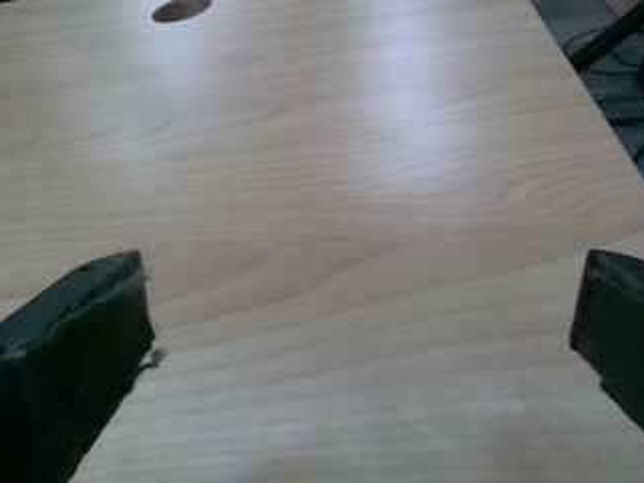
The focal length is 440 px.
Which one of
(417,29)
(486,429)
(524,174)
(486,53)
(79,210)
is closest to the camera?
(486,429)

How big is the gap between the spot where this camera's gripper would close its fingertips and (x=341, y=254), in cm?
5.3

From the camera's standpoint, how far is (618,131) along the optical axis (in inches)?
42.19

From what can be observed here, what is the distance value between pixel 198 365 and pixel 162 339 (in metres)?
0.019

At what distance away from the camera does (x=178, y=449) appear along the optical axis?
5.03 inches

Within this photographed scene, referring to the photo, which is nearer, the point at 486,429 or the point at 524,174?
the point at 486,429

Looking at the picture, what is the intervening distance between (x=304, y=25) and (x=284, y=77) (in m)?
0.067

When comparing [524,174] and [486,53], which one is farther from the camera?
[486,53]

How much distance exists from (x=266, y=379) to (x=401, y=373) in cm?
4.2

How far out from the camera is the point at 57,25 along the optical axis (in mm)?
371

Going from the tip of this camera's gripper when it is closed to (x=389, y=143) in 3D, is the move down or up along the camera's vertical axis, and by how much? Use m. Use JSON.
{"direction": "up", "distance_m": 0.052}

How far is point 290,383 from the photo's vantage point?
136 millimetres

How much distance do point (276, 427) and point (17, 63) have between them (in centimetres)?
35.6

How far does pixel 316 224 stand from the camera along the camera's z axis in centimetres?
17.7

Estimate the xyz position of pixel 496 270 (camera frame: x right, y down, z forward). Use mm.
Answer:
(60, 10, 150)

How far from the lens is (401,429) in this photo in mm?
122

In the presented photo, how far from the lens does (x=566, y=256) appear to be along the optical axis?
0.149 m

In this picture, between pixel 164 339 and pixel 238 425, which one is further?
pixel 164 339

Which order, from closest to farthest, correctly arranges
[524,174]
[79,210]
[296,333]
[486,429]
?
1. [486,429]
2. [296,333]
3. [524,174]
4. [79,210]

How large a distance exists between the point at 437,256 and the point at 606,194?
0.230 ft

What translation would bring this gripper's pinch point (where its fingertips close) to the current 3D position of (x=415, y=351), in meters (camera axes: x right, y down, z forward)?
(0.020, 0.028, 0.024)

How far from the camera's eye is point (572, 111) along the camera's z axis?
0.198m

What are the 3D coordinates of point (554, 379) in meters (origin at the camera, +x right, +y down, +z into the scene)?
(0.066, 0.039, 0.124)

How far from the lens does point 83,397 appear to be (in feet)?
0.219

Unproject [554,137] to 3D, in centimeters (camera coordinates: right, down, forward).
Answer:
(10.1, -4.5, 18.8)

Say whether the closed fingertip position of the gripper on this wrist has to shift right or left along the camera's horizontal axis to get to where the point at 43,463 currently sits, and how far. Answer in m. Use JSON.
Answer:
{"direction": "left", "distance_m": 0.047}

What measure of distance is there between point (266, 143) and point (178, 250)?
2.82 inches
